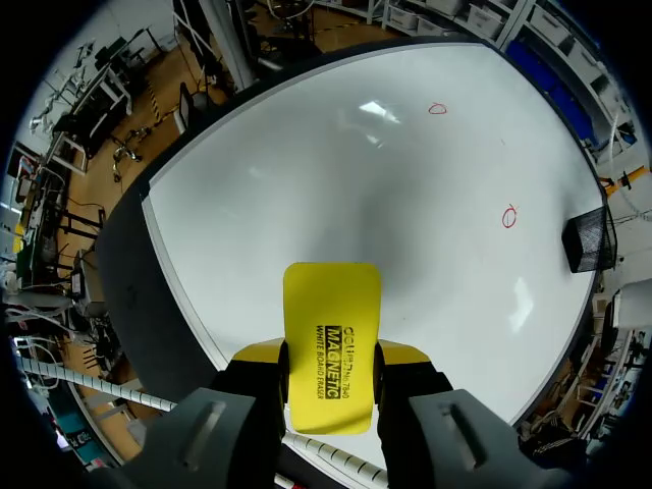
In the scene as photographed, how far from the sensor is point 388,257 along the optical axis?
0.603 ft

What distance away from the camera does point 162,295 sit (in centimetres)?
18.1

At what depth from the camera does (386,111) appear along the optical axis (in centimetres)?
20.9

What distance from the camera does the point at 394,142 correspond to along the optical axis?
20.2 cm

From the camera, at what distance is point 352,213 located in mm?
190

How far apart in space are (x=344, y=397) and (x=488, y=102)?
42.6 centimetres

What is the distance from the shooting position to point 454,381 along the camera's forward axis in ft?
0.54

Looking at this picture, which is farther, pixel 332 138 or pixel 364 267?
pixel 332 138

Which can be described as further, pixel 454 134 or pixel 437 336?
pixel 454 134

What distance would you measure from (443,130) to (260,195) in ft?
0.73

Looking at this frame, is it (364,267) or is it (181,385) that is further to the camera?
(181,385)

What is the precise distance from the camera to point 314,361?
0.09 m

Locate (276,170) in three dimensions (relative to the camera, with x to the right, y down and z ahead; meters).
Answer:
(-0.054, -0.078, 0.198)

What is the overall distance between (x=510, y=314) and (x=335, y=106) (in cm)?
31.4

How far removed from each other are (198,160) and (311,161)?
140mm

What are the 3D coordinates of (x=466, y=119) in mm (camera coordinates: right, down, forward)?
(183, -176, 210)

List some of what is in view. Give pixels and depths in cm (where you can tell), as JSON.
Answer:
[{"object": "holder", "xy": [589, 240]}, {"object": "eraser", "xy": [331, 341], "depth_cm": 9.4}]

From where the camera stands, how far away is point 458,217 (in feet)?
0.62
